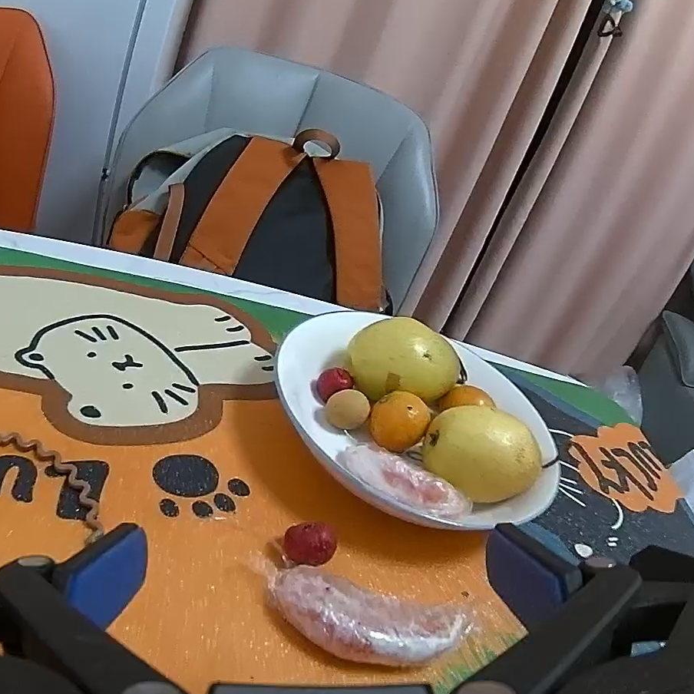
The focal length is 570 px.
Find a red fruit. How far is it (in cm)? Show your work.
Pixel: (305, 542)
Edge pixels: (282, 543), (336, 543)
Apparent span = 336 − 282 = 54 px
Real span ≈ 2.7 cm
Distance from the camera = focal length × real span / apparent span = 570 × 2.7 / 54 = 28.5 cm
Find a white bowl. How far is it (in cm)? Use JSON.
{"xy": [314, 348], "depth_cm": 39.7}
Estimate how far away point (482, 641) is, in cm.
28.6
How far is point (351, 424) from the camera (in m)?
0.367
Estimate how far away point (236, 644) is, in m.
0.242
